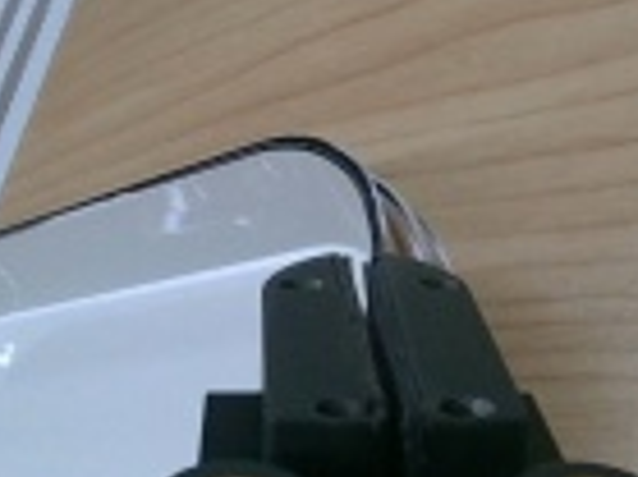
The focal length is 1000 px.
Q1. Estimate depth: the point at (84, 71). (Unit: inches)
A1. 11.1 inches

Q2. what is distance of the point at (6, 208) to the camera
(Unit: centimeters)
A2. 27.3 centimeters

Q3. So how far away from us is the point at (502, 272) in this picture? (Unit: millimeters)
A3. 153 millimeters

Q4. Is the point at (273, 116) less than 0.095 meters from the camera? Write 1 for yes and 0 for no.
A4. 0

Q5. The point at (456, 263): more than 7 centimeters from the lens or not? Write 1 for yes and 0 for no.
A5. 1

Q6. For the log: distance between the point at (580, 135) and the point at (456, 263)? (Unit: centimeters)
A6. 2.7 centimeters

